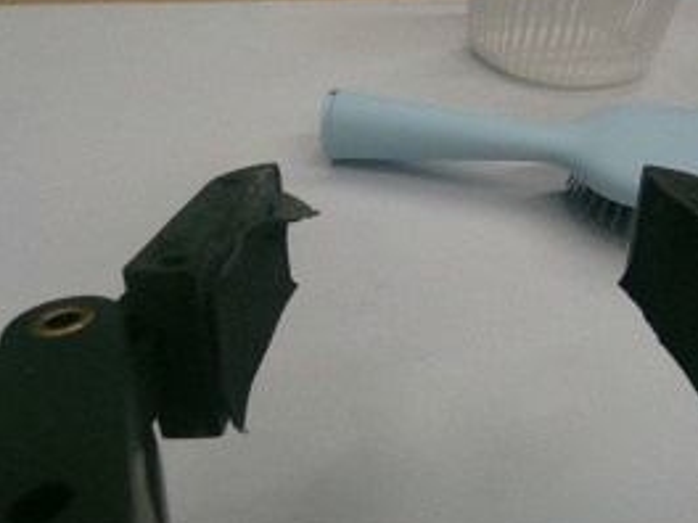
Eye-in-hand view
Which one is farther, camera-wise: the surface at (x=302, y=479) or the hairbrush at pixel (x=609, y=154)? The hairbrush at pixel (x=609, y=154).
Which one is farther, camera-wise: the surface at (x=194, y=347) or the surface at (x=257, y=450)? The surface at (x=257, y=450).
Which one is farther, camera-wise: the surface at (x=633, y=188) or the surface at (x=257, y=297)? The surface at (x=633, y=188).
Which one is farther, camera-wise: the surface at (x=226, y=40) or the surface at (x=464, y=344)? The surface at (x=226, y=40).
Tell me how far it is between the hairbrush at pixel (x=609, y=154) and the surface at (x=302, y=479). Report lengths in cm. 16.3 cm.
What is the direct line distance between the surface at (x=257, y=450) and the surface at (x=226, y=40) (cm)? 27.5 cm.
